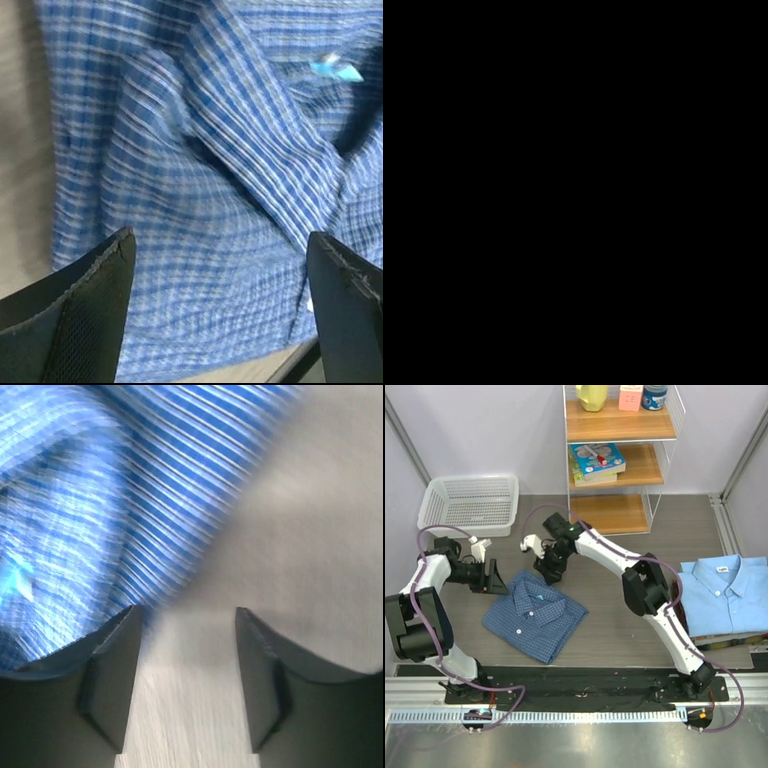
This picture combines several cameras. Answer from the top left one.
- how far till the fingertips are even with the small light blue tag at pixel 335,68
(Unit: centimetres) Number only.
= 10.4
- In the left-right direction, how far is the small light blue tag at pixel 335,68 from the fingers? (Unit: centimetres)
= right: 5.5
